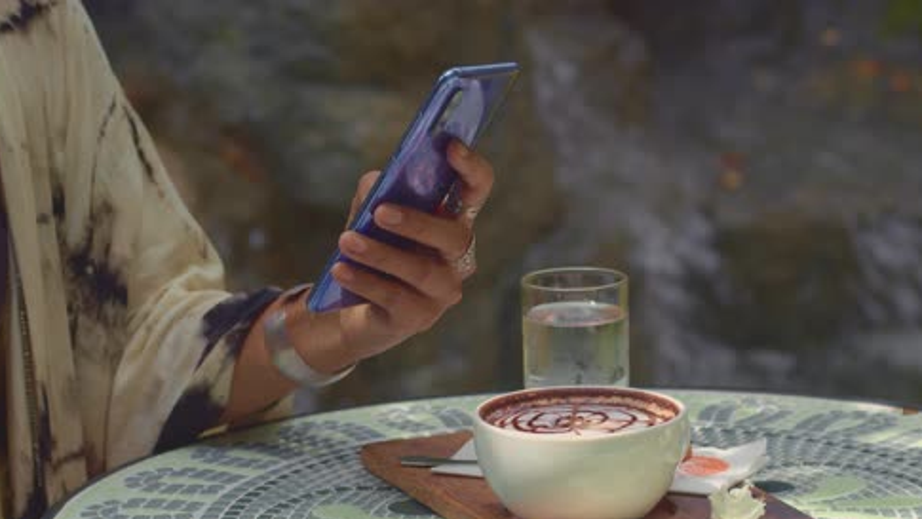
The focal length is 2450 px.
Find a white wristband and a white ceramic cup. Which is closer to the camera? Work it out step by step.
White wristband: at (289, 350), depth ≈ 152.3 cm
White ceramic cup: at (580, 455), depth ≈ 121.1 cm
Depths: 121.1 < 152.3
Closer: white ceramic cup
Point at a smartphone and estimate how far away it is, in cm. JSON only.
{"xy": [424, 162], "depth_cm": 130.7}
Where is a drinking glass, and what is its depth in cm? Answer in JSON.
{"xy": [575, 327], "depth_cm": 141.2}
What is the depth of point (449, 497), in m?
1.303
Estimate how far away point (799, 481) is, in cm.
135.4
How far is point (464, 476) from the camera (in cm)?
134.4
